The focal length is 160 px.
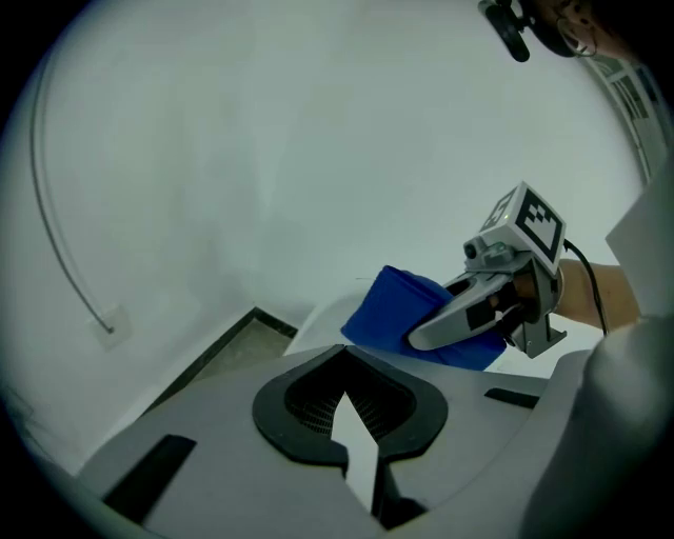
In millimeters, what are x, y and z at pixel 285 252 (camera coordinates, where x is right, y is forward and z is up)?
(-241, 674, 72)

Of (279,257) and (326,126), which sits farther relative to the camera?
(279,257)

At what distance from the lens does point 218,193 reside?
369 mm

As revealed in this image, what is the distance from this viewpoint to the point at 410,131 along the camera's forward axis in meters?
0.425

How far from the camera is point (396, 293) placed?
0.129 metres

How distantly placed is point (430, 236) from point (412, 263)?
126 mm

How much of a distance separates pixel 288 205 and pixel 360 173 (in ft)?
1.003

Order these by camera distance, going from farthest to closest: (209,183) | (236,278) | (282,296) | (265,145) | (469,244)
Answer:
(282,296)
(236,278)
(265,145)
(209,183)
(469,244)

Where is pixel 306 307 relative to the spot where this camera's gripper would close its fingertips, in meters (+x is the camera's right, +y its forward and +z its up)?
(-0.176, 0.655, -0.143)

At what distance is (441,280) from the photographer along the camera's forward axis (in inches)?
23.61

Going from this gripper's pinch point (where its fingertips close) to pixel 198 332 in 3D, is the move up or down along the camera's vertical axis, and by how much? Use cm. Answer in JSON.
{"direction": "down", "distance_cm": 19.0}

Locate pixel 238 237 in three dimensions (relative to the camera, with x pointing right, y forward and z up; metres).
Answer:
(-0.389, 0.539, 0.118)

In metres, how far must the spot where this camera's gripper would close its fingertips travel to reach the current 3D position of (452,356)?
0.093

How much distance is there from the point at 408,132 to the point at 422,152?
8.8 centimetres

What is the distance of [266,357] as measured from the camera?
0.676 meters

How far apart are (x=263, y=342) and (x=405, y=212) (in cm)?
89.1

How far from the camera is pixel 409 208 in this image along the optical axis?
0.527 m

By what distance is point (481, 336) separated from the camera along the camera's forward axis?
0.343 feet

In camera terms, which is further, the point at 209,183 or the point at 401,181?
the point at 401,181

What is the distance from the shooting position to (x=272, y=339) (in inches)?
30.47

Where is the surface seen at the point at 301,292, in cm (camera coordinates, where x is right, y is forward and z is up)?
(-18.5, 73.4, -11.2)

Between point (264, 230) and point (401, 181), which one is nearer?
point (401, 181)

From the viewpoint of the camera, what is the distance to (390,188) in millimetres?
514

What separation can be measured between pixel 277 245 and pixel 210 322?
0.434m

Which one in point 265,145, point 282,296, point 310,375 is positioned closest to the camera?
point 310,375

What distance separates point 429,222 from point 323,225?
39.6 centimetres

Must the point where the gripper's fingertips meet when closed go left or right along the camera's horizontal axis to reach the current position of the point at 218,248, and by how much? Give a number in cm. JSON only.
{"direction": "left", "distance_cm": 42.3}
